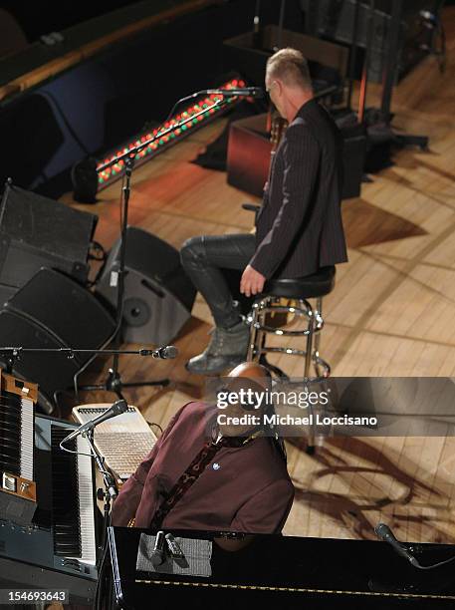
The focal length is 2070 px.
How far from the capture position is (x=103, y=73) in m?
15.6

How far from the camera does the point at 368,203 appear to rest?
1527cm

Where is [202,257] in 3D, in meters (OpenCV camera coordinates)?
(-0.12, -0.24, 10.35)

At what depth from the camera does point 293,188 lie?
909 cm

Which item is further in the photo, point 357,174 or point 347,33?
point 347,33

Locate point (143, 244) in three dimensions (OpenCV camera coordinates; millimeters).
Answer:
(-465, -335, 11523)

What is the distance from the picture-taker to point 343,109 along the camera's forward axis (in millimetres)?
16266

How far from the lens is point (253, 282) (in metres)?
9.37

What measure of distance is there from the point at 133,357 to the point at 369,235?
331 centimetres

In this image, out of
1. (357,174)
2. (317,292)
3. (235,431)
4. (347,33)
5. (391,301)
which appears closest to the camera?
(235,431)

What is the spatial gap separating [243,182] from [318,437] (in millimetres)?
5785

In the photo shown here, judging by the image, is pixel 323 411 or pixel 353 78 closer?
pixel 323 411

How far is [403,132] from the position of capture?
17.7 metres

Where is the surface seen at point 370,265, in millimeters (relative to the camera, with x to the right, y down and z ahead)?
(933, -256, 13477)

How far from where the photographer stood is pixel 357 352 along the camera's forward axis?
11477 mm

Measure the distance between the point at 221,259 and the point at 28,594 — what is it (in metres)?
4.13

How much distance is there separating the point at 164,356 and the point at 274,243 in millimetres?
2250

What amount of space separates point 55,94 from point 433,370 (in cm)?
459

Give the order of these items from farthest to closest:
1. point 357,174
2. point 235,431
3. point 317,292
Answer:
point 357,174
point 317,292
point 235,431

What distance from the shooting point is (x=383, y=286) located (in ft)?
42.6

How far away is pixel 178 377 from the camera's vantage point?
11078 millimetres

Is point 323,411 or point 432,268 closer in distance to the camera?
point 323,411

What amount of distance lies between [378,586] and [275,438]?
1018 millimetres
